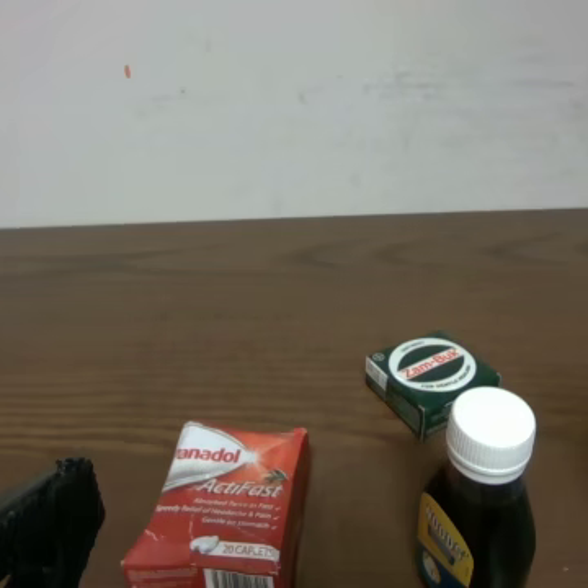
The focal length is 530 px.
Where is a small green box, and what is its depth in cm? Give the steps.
Position in the image: (422, 369)
Opposite edges: (393, 408), (459, 345)
Size in the image = √((459 - 393)² + (408 - 345)²) = 91 px
True size ≈ 6.2 cm
Distance from the camera = focal length × true size / size in the image = 530 × 6.2 / 91 = 36.1 cm
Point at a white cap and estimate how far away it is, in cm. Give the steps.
Position in the image: (490, 432)
Opposite edges: (491, 387), (491, 484)
Size in the image = 484 - 387 = 97 px
True size ≈ 3.4 cm
Distance from the camera = focal length × true size / size in the image = 530 × 3.4 / 97 = 18.6 cm
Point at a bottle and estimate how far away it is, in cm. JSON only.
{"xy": [476, 533], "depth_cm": 19.8}
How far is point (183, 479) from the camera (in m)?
0.259
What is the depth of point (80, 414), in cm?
35.8
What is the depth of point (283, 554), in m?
0.235
